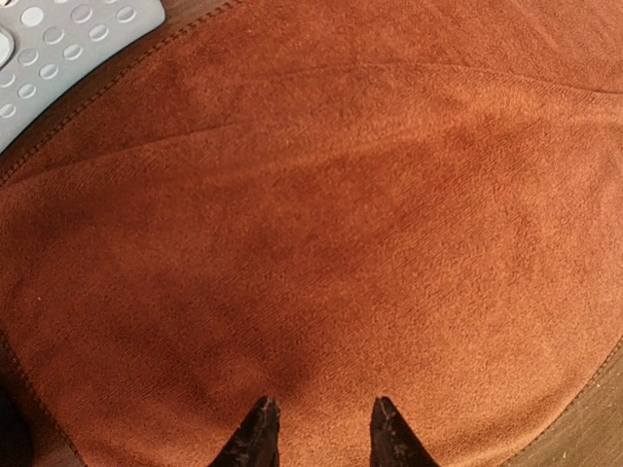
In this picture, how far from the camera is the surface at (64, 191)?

Somewhere near 12.2 cm.

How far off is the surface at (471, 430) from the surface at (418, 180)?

About 12.1 cm.

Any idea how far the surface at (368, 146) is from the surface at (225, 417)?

approx 13.0 cm

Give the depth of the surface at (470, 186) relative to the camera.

13.1 cm from the camera.

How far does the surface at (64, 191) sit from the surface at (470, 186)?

18.7 cm or so.

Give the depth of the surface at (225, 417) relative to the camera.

It's about 12.4 cm away.

